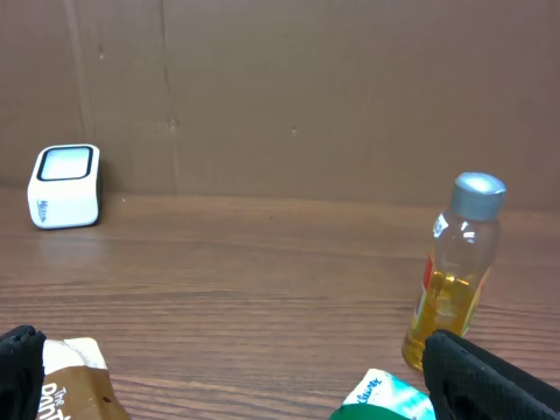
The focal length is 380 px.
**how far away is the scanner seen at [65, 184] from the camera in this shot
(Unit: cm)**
About 51.4 centimeters

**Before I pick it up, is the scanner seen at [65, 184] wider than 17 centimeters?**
No

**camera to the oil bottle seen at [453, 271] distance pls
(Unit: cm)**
About 27.4 centimeters

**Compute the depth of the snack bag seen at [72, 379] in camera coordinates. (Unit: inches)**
About 10.9 inches

